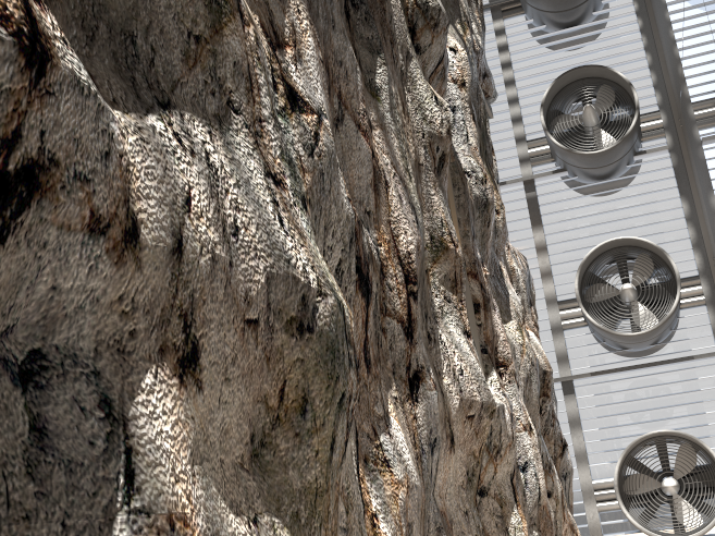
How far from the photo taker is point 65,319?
2.54 m

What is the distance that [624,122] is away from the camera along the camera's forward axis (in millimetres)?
16900

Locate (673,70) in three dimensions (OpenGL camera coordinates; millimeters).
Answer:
(5237, 3279, -15971)

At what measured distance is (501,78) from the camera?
1819 cm

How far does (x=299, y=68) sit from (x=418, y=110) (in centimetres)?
303

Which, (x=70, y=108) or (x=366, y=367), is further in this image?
(x=366, y=367)

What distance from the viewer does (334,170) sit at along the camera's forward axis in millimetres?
4907

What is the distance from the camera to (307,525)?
3.49m

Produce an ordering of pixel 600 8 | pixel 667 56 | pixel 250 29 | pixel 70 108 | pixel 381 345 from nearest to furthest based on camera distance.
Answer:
1. pixel 70 108
2. pixel 250 29
3. pixel 381 345
4. pixel 667 56
5. pixel 600 8

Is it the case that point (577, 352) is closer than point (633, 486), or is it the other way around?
point (633, 486)

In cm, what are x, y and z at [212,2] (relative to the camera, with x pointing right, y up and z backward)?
(-57, 105, -379)

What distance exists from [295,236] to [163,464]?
1.37m

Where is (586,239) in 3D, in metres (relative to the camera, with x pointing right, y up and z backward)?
(4.03, 0.51, -17.04)

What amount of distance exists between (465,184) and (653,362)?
7.37 m

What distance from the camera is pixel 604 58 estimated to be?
17.5m

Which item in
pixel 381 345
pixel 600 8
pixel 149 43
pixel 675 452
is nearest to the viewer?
pixel 149 43

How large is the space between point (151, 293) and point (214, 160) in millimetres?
795

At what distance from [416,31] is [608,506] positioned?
9.89 meters

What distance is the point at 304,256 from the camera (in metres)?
3.77

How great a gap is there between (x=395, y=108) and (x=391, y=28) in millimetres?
918

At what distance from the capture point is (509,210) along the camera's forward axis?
17564mm

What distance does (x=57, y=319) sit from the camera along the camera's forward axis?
8.28 feet

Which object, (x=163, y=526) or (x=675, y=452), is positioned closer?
(x=163, y=526)
